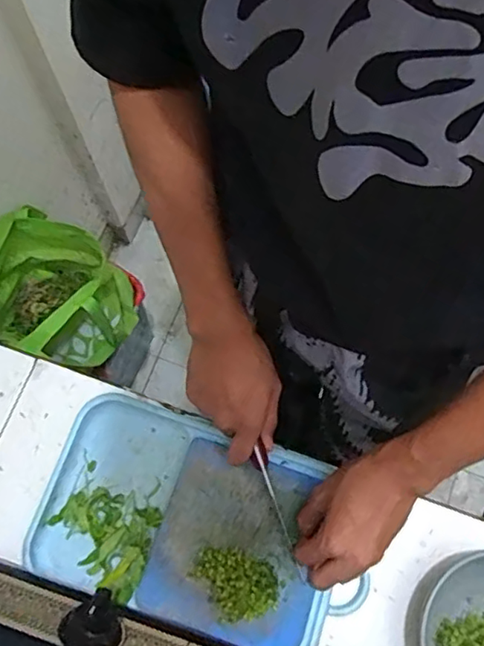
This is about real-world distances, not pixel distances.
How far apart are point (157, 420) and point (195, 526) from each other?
11.8 centimetres

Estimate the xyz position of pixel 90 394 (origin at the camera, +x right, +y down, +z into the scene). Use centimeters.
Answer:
(-17.0, 8.0, 66.1)

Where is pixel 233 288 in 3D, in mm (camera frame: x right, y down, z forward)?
(-7, -31, 522)

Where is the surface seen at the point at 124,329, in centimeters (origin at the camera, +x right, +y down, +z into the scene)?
(-21.6, 1.1, 107.4)

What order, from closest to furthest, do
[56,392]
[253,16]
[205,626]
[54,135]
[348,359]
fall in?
[253,16] → [348,359] → [205,626] → [56,392] → [54,135]

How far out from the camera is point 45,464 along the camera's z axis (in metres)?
0.65

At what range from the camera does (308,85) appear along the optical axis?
0.926 ft

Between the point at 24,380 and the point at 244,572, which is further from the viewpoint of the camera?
the point at 24,380

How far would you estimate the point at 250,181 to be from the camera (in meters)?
0.40

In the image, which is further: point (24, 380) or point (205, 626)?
point (24, 380)

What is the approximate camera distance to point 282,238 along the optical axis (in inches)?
16.39

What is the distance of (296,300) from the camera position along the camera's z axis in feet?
1.52

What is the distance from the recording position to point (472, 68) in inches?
8.51

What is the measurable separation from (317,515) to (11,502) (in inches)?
12.72

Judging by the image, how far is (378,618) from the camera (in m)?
0.60

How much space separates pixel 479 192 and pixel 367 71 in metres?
0.09

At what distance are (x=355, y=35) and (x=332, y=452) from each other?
643mm

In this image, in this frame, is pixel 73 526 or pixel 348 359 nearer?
pixel 348 359

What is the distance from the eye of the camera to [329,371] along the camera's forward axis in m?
0.55

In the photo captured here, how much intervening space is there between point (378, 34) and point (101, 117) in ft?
3.35

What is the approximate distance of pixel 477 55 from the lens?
21.1cm

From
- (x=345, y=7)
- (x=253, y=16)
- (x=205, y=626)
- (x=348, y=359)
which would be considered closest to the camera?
(x=345, y=7)

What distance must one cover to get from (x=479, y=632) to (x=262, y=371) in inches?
13.04
